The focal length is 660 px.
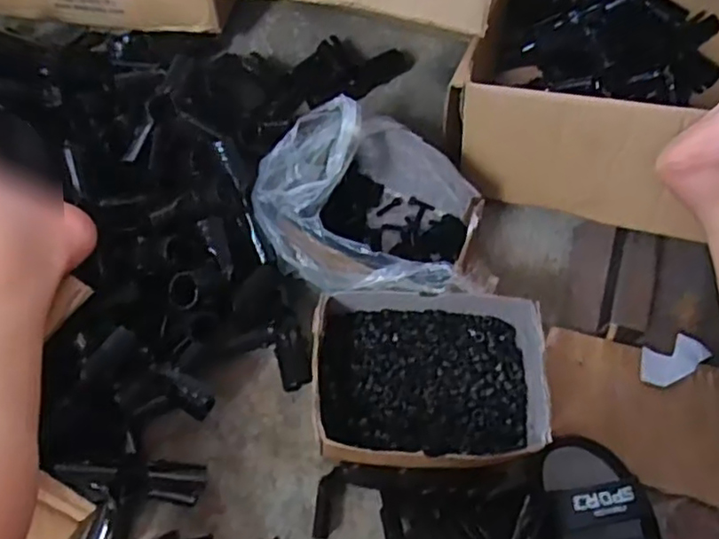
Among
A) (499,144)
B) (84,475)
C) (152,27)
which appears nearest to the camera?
(84,475)

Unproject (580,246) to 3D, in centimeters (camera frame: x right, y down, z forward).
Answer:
(26.0, -2.7, 77.3)

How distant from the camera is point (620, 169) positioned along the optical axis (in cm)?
68.8

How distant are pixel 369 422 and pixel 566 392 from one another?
0.229 metres

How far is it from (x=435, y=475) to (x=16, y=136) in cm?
51.0

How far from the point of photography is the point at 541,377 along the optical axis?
23.43 inches

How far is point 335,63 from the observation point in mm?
838

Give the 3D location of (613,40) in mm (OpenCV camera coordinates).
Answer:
(300, -270, 773)

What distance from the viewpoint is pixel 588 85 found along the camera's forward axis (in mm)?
757

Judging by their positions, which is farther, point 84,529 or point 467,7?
point 467,7

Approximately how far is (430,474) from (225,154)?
0.377 m

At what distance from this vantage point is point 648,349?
0.703 meters

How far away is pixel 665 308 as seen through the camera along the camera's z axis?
753mm

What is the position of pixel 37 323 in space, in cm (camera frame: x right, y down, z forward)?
(-26.0, 4.3, 53.0)

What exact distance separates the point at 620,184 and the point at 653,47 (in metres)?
0.186

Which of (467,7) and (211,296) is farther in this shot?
(467,7)

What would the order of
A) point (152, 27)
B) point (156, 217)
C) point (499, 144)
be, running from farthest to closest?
1. point (152, 27)
2. point (499, 144)
3. point (156, 217)

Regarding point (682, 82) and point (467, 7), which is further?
point (682, 82)

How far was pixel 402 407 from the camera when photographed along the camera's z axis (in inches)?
24.94

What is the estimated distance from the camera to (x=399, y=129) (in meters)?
0.703

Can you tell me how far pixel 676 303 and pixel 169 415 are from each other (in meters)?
0.571

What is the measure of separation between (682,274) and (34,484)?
2.202 feet

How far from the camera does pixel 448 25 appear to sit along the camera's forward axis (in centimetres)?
68.9
